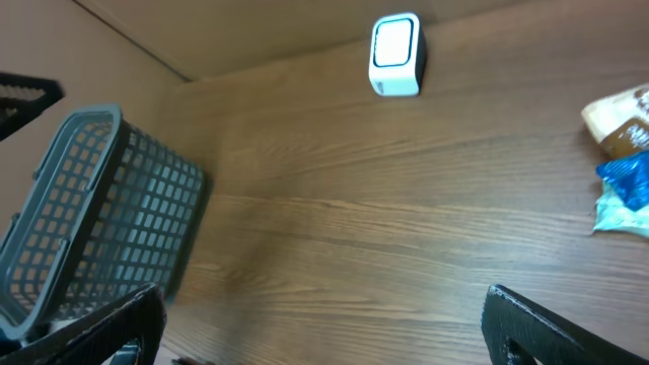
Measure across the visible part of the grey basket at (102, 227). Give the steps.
True span ≈ 35.8 cm
Edge pixels: (61, 319), (149, 136)
Apparent span = √((149 - 61)² + (319 - 136)²) = 203 px
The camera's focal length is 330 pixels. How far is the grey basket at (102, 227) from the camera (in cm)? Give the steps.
Depth = focal length · true span / apparent span = 330 · 35.8 / 203 = 58.2 cm
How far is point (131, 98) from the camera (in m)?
1.022
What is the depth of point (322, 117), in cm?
72.0
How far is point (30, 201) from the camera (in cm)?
68.0
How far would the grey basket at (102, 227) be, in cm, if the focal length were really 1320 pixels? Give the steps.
Depth = focal length · true span / apparent span = 1320 · 35.8 / 203 = 232.8 cm
